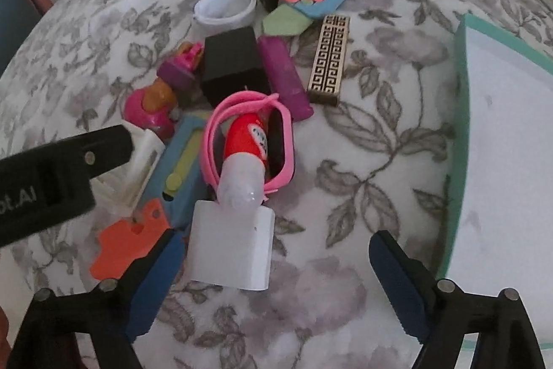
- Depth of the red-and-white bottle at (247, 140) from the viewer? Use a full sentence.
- In camera coordinates, the red-and-white bottle at (247, 140) has a depth of 12.5 centimetres.
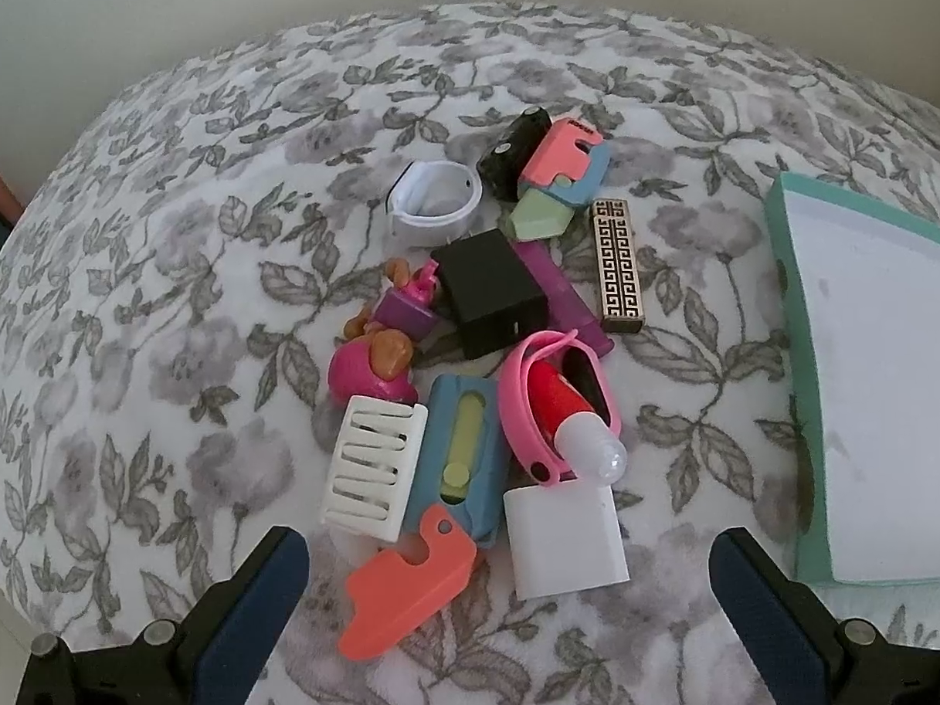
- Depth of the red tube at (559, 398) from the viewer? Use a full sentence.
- In camera coordinates, the red tube at (559, 398) has a depth of 17.7 centimetres.
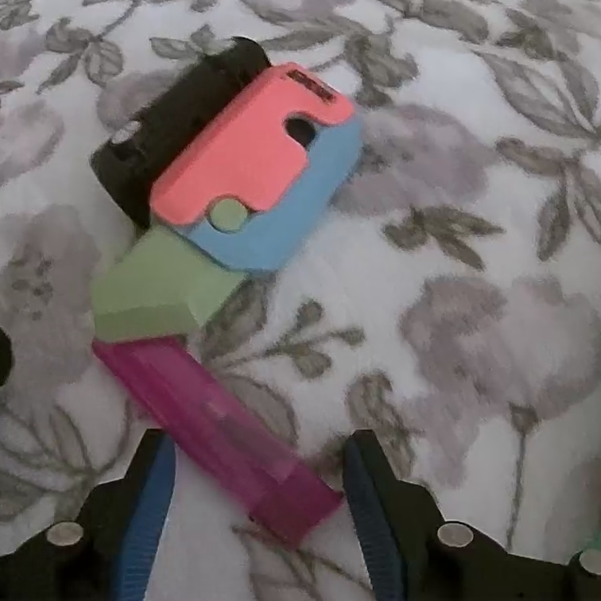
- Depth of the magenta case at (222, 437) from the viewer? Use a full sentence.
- In camera coordinates, the magenta case at (222, 437) has a depth of 12.2 centimetres.
